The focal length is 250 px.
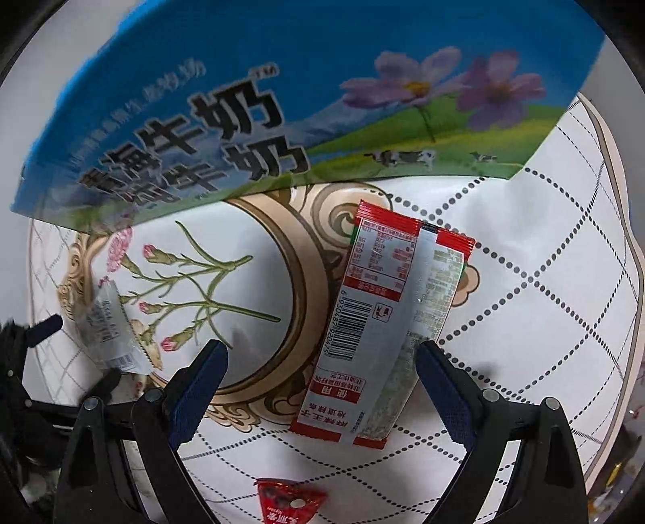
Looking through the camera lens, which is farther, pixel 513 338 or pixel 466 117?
pixel 513 338

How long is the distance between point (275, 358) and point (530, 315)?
0.148 meters

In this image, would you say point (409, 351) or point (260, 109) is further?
point (409, 351)

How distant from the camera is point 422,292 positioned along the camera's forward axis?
11.0 cm

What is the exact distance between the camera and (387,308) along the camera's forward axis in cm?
11.4

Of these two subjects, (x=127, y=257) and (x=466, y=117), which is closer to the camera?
(x=466, y=117)

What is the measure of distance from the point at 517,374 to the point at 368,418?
0.091 m

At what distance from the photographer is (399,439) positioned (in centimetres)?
12.1

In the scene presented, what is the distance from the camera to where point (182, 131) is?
68 mm

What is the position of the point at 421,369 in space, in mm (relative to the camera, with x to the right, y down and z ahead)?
(47, 44, 103)

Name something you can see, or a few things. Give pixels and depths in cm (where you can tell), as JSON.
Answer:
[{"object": "milk box", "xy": [282, 100], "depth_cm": 6.1}, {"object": "smaller silvery packet", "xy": [110, 329], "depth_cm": 15.1}, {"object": "red packet", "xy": [385, 326], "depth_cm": 11.5}, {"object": "tablecloth", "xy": [524, 323], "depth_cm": 9.8}, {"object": "little red triangular snack", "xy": [290, 500]}]

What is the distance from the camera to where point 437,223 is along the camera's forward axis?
0.112m

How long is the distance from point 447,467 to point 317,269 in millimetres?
159

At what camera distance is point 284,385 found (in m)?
0.139

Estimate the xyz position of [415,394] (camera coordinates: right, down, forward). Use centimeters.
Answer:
(5.2, 6.6, 11.9)

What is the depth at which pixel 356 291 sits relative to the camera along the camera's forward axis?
0.116 meters

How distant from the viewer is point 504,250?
10.4cm

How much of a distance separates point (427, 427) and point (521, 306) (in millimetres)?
86
